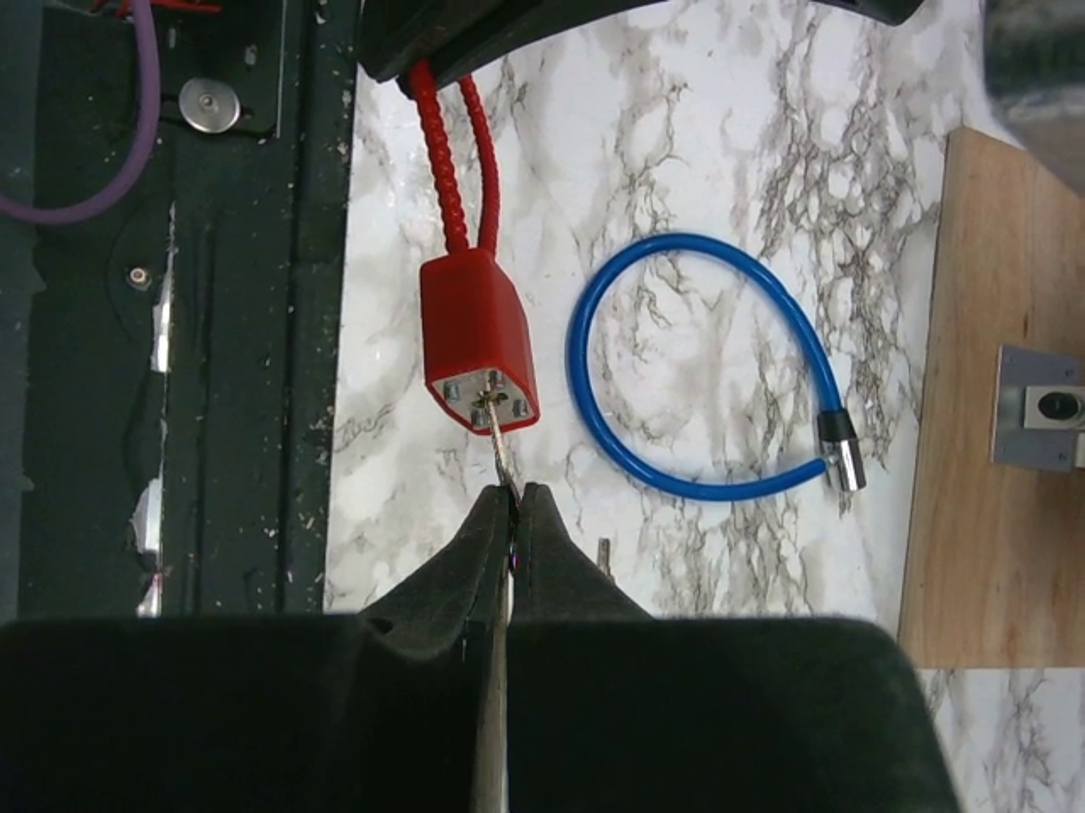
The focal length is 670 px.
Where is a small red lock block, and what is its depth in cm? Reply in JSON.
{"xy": [477, 342], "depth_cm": 13.5}
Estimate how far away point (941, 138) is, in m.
0.546
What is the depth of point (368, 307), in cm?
39.2
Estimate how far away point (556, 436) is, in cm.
43.2
